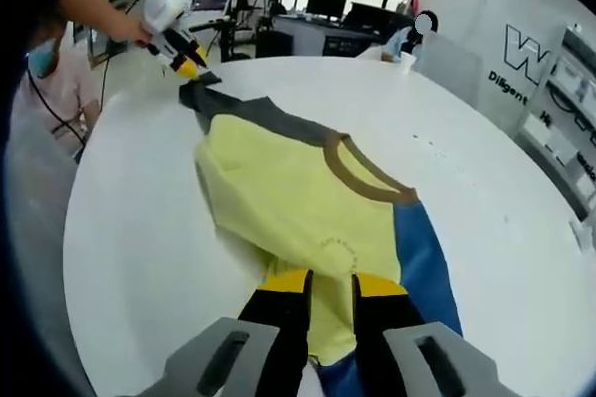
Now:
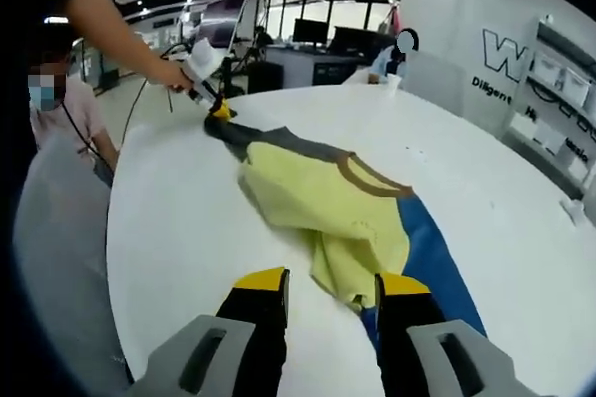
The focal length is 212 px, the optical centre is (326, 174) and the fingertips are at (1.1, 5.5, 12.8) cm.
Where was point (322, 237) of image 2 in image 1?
[277, 265]
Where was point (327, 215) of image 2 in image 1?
[291, 229]
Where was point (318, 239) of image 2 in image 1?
[271, 268]
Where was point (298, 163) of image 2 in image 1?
[271, 146]
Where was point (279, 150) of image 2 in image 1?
[250, 127]
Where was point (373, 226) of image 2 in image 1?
[353, 247]
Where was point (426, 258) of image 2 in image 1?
[421, 295]
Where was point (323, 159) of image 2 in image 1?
[306, 141]
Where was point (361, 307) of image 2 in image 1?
[317, 363]
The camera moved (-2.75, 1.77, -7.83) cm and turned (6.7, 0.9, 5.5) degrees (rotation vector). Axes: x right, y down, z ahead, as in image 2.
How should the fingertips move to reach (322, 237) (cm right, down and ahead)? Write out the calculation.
In image 1: (277, 265)
Lens distortion: small
Without the rotation = (277, 265) rotated by (-6.7, -0.9, -5.5) degrees = (281, 301)
Parallax in y = 301 − 237 = 64 px
Pixels from centre = 301 − 174 = 127 px
Depth = (focal length × move down − pixels from centre × move ahead) / parallax = (212 × 1.77 − 127 × (-7.83)) / 64 = (375.24 − (-994.41)) / 64 = 1369.65 / 64 = 21.4 cm
Right of the camera ≈ -0.5 cm
Down from the camera ≈ 6.5 cm
Offset = (right, down, depth) − fingertips = (-0.5, 6.5, 21.4) − (1.1, 5.5, 12.8) = (-1.6, 1.0, 8.6) cm
If I closed now, would that point be between the fingertips? no
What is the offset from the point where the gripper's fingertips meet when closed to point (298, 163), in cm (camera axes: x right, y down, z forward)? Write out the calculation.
In image 1: (271, 146)
Lens distortion: small
Without the rotation = (271, 146) rotated by (-6.7, -0.9, -5.5) degrees = (267, 176)
Parallax in x = 267 − 298 = -31 px
Pixels from centre = 267 − 326 = -59 px
Depth = (focal length × move right − pixels from centre × move ahead) / parallax = (212 × (-2.75) − (-59) × (-7.83)) / (-31) = (-583 − 461.97) / (-31) = -1044.97 / (-31) = 33.7 cm
Right of the camera = (x − centre x) × depth / focal length = (298 − 326) × 33.7 / 212 = -4.5 cm
Down from the camera = (y − centre y) × depth / focal length = (163 − 174) × 33.7 / 212 = -1.7 cm
Offset = (right, down, depth) − fingertips = (-4.5, -1.7, 33.7) − (1.1, 5.5, 12.8) = (-5.6, -7.2, 20.9) cm
If I closed now, would that point be between the fingertips? no
